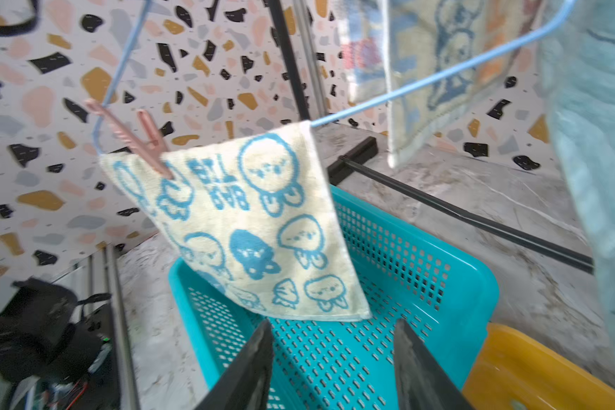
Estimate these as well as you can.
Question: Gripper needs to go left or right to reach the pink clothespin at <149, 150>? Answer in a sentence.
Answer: From the hand's current position, the pink clothespin at <149, 150> is to the left.

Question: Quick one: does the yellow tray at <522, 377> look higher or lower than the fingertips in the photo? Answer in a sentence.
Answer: The yellow tray at <522, 377> is lower in the photo.

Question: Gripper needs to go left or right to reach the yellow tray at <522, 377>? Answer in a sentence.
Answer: From the hand's current position, the yellow tray at <522, 377> is to the right.

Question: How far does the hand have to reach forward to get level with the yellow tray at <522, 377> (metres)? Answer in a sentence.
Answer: The remaining forward travel before the fingers are even with the yellow tray at <522, 377> is 0.081 metres.

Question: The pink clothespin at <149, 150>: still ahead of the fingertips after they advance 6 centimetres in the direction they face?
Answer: Yes

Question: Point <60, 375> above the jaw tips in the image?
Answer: No.

